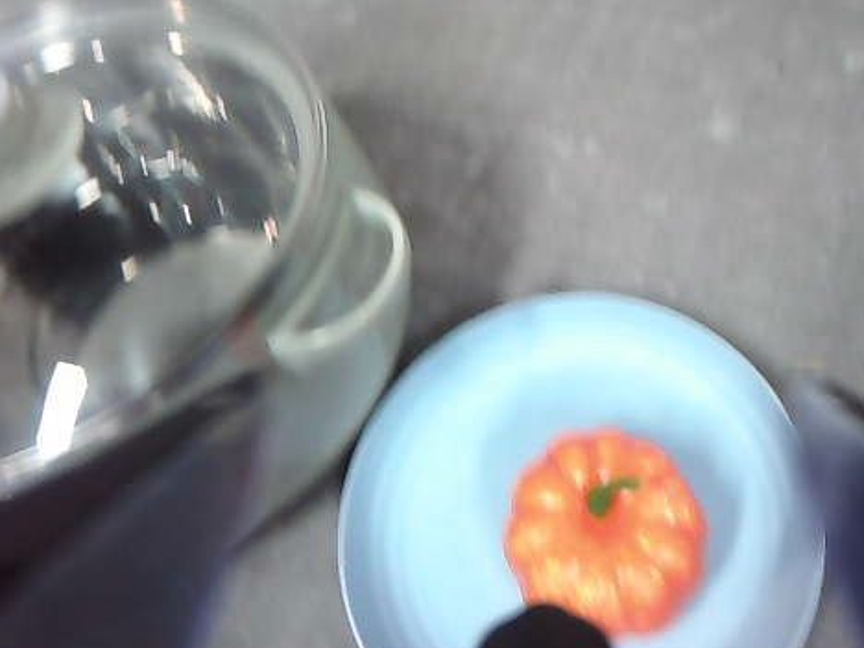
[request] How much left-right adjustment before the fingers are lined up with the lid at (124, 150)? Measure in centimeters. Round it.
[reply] 20 centimeters to the left
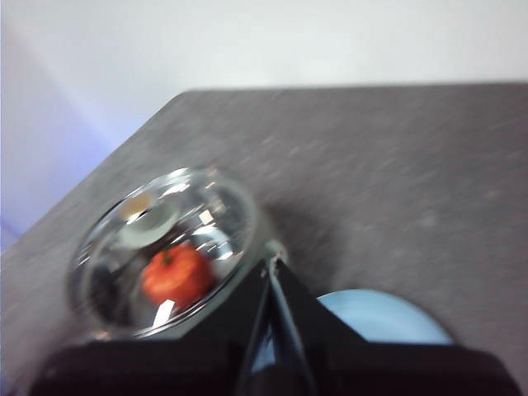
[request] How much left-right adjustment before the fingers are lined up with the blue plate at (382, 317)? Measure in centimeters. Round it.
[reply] 12 centimeters to the right
